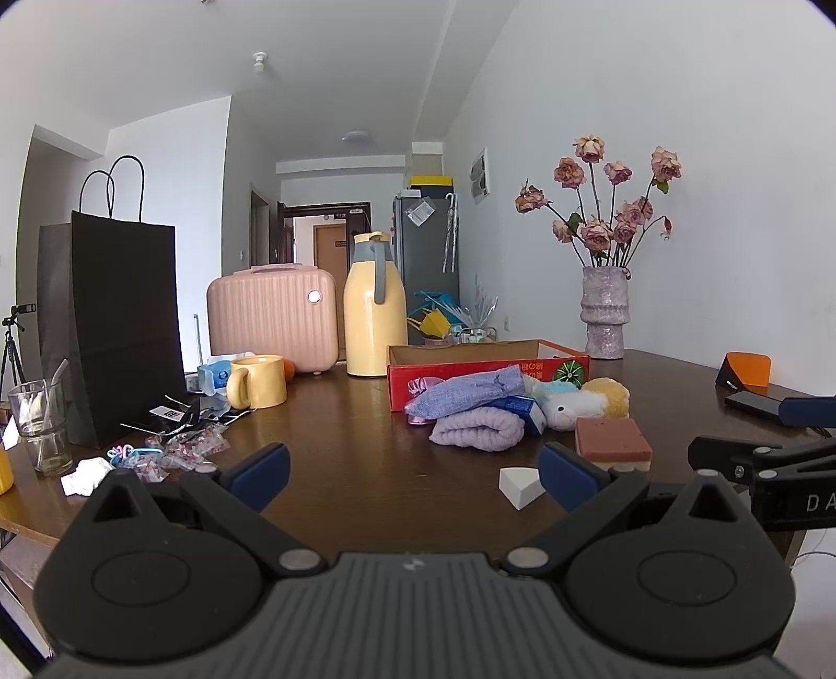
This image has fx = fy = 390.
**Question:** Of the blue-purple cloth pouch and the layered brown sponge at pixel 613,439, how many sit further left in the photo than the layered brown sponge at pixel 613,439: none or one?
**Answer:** one

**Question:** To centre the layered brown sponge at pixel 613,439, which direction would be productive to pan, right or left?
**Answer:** right

